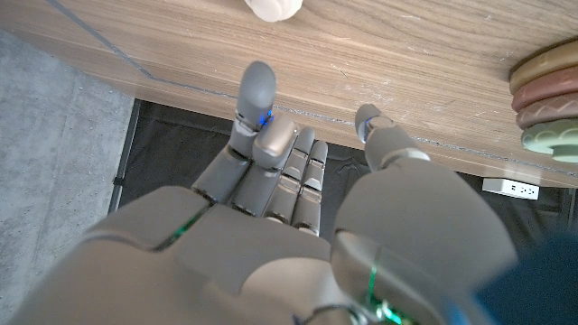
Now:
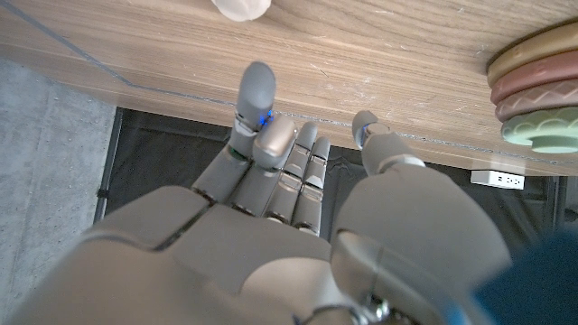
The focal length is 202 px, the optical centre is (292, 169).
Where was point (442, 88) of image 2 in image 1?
[461, 92]
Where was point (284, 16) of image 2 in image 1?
[311, 18]
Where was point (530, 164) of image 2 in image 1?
[546, 174]
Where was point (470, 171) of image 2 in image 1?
[482, 179]
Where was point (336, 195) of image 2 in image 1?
[343, 195]
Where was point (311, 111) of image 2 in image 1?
[325, 110]
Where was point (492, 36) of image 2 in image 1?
[518, 44]
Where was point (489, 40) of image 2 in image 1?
[515, 47]
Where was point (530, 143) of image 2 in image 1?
[551, 151]
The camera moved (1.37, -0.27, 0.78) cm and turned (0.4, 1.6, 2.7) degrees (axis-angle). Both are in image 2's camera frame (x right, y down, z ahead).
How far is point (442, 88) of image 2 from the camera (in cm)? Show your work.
Match in image 1: (461, 92)
Lens distortion: small, but non-square pixels can throw off triangulation
Depth by eye ~ 25.7 cm
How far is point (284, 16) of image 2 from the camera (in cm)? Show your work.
Match in image 1: (311, 18)
Lens distortion: small, but non-square pixels can throw off triangulation
Depth by eye ~ 18.4 cm
